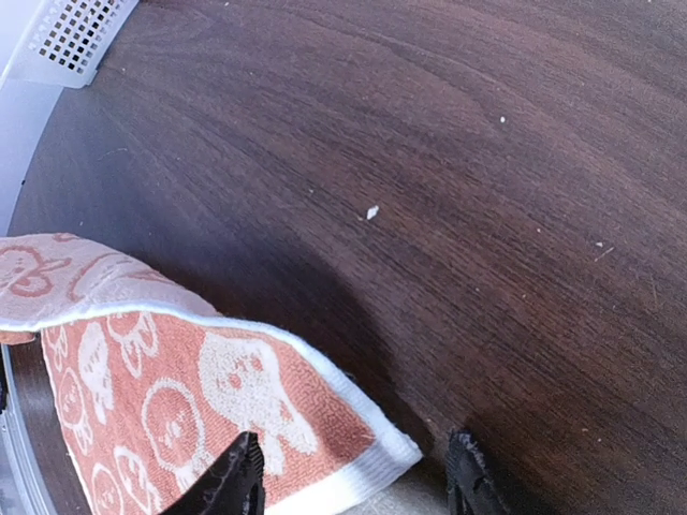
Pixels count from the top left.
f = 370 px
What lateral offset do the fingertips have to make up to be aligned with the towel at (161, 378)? Left 9.2 cm.
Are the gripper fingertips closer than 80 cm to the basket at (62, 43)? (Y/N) Y.
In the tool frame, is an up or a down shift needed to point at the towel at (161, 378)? Down.
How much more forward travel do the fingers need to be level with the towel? Approx. 5.4 cm.
